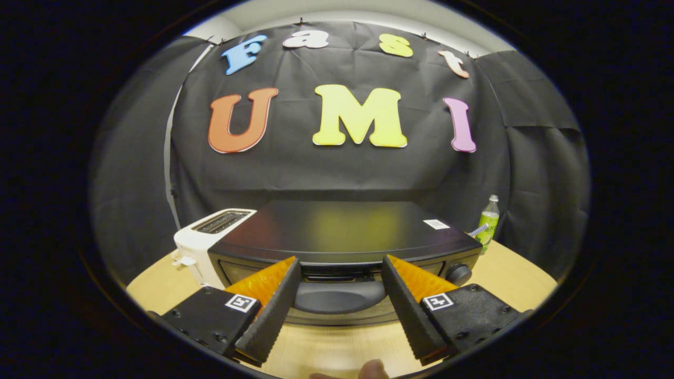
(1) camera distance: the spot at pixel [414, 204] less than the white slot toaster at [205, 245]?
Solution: No.
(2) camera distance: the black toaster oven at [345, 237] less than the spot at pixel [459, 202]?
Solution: Yes.
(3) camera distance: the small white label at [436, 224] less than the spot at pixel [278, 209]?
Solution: Yes.
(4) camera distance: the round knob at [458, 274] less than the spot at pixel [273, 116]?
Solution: Yes.
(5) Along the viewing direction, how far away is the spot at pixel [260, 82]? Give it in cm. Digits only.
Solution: 52.0
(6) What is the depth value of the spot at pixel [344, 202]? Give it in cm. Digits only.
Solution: 35.5
